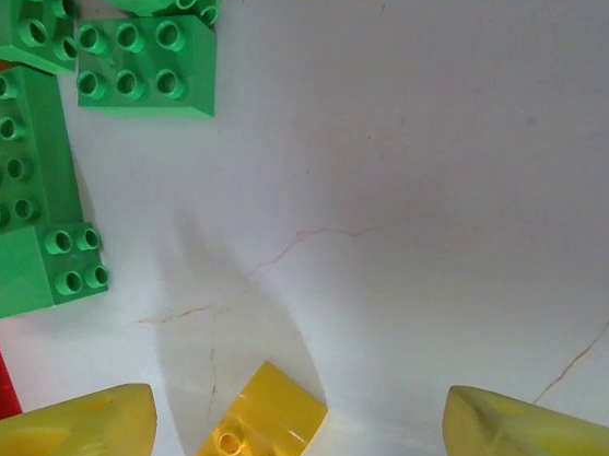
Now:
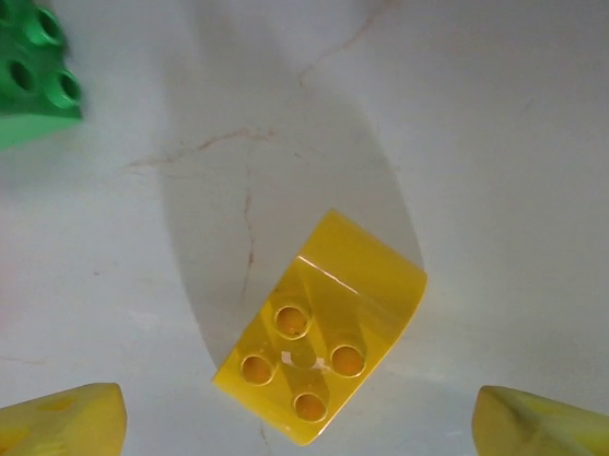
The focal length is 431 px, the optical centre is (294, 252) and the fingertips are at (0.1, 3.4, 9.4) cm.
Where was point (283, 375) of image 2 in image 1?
out of view
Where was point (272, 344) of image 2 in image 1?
out of view
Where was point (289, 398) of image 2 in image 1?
out of view
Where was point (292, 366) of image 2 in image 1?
out of view
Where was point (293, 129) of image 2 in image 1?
[242, 308]
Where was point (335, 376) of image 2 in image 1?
out of view
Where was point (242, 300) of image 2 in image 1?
[207, 416]
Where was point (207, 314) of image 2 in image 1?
[183, 425]
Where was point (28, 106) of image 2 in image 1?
[75, 295]
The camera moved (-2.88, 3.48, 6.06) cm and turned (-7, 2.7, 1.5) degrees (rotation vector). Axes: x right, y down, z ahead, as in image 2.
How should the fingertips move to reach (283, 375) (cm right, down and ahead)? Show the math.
In image 1: out of view, so can't triangulate
Estimated depth ≈ 10.7 cm
Right of the camera = (x − centre x) × depth / focal length = (283 − 294) × 10.7 / 431 = -0.3 cm
Down from the camera = (y − centre y) × depth / focal length = (375 − 252) × 10.7 / 431 = 3.1 cm
Offset = (right, down, depth) − fingertips = (-0.3, 3.1, 10.7) − (0.1, 3.4, 9.4) = (-0.4, -0.3, 1.3) cm
Between the fingers? maybe
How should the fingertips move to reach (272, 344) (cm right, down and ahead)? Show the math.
In image 1: out of view, so can't triangulate
Estimated depth ≈ 10.7 cm
Right of the camera = (x − centre x) × depth / focal length = (272 − 294) × 10.7 / 431 = -0.5 cm
Down from the camera = (y − centre y) × depth / focal length = (344 − 252) × 10.7 / 431 = 2.3 cm
Offset = (right, down, depth) − fingertips = (-0.5, 2.3, 10.7) − (0.1, 3.4, 9.4) = (-0.6, -1.1, 1.3) cm
Between the fingers? no
